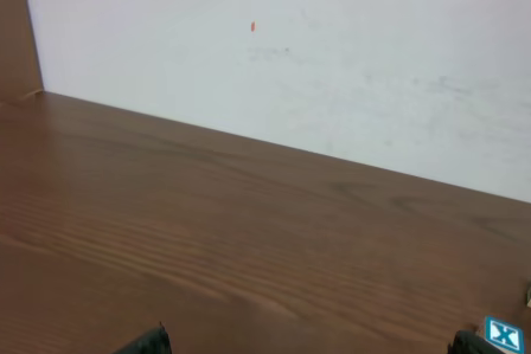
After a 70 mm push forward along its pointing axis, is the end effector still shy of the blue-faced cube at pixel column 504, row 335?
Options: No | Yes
Yes
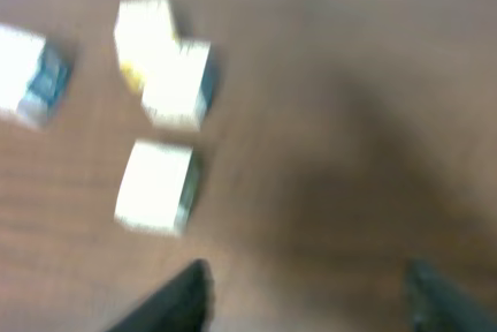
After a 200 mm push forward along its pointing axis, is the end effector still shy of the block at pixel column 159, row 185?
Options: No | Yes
No
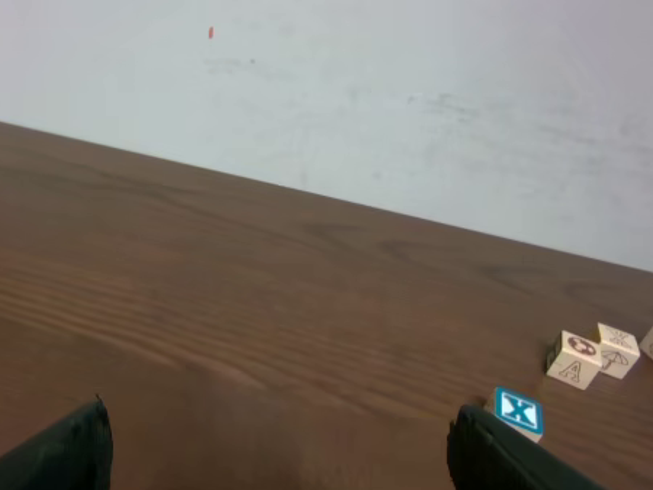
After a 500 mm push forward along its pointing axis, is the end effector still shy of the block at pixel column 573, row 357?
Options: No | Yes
No
